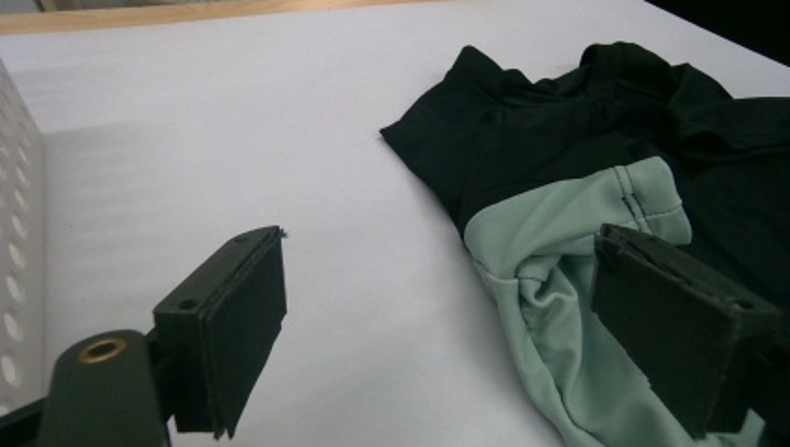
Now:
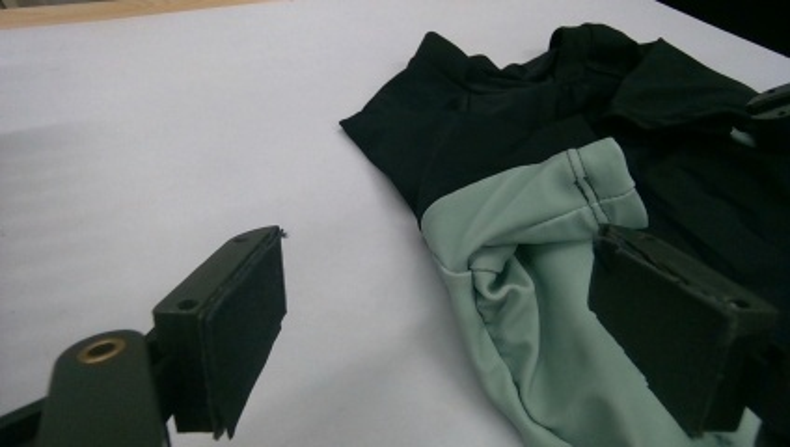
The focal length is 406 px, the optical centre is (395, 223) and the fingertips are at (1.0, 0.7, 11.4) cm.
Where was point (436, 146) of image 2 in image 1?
[477, 158]
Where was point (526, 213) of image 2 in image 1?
[574, 225]
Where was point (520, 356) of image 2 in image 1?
[563, 362]
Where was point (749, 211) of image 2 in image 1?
[784, 231]
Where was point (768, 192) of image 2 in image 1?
out of view
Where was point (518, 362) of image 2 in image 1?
[561, 368]
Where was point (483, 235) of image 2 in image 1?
[531, 245]
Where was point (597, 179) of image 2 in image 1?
[644, 196]
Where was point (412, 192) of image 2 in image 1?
[456, 201]
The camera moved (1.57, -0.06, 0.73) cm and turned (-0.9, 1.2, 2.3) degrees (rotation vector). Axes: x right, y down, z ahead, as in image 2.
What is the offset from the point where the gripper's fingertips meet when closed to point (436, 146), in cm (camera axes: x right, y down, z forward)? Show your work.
Match in image 1: (477, 158)
Lens distortion: small
With the camera's turn undone = (477, 158) rotated by (0.9, -1.2, -2.3) degrees = (466, 149)
Parallax in x = 466 − 436 = 30 px
Pixels from centre = 466 − 395 = 71 px
Depth = (focal length × move right − pixels from centre × move ahead) ÷ parallax = (406 × 1.57 − 71 × 0.73) ÷ 30 = (637.42 − 51.83) ÷ 30 = 585.59 ÷ 30 = 19.5 cm
Right of the camera = (x − centre x) × depth ÷ focal length = (436 − 395) × 19.5 ÷ 406 = 2.0 cm
Down from the camera = (y − centre y) × depth ÷ focal length = (146 − 223) × 19.5 ÷ 406 = -3.7 cm
Offset = (right, down, depth) − fingertips = (2.0, -3.7, 19.5) − (1.0, 0.7, 11.4) = (1.0, -4.4, 8.1) cm
Between the fingers? no
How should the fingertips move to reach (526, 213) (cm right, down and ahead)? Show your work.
Match in image 1: (574, 225)
Lens distortion: small
With the camera's turn undone = (574, 225) rotated by (0.9, -1.2, -2.3) degrees = (564, 212)
Parallax in x = 564 − 526 = 38 px
Pixels from centre = 564 − 395 = 169 px
Depth = (focal length × move right − pixels from centre × move ahead) ÷ parallax = (406 × 1.57 − 169 × 0.73) ÷ 38 = (637.42 − 123.37) ÷ 38 = 514.05 ÷ 38 = 13.5 cm
Right of the camera = (x − centre x) × depth ÷ focal length = (526 − 395) × 13.5 ÷ 406 = 4.4 cm
Down from the camera = (y − centre y) × depth ÷ focal length = (213 − 223) × 13.5 ÷ 406 = -0.3 cm
Offset = (right, down, depth) − fingertips = (4.4, -0.3, 13.5) − (1.0, 0.7, 11.4) = (3.4, -1.0, 2.1) cm
Between the fingers? no
